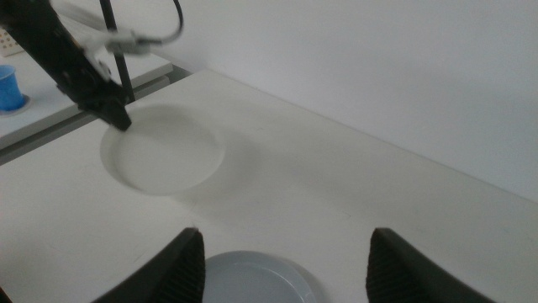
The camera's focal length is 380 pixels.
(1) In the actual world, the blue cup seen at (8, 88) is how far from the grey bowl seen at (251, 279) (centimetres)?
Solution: 66.8 centimetres
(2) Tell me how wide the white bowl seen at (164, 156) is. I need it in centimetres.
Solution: Roughly 17.1 centimetres.
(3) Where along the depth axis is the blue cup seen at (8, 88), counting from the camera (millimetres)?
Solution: I'd say 794 millimetres.
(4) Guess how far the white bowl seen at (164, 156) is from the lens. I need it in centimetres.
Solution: The white bowl seen at (164, 156) sits about 64.1 centimetres away.
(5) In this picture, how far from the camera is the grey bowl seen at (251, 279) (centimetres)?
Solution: Its depth is about 49.5 centimetres.
